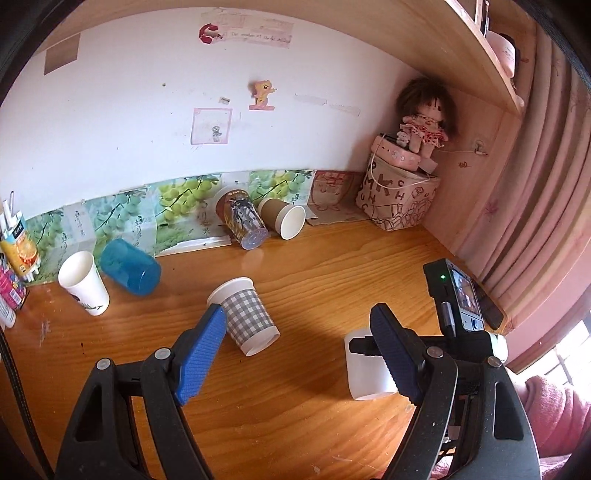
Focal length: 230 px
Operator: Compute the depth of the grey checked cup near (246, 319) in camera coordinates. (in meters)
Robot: 0.257 m
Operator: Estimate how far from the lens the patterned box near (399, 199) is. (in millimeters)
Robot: 513 mm
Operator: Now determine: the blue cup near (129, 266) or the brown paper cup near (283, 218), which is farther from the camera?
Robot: the brown paper cup
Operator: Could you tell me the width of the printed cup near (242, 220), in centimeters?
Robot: 6.6 cm
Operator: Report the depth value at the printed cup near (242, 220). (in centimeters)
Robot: 40.2 cm
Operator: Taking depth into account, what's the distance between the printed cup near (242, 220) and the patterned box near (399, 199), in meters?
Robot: 0.376 m
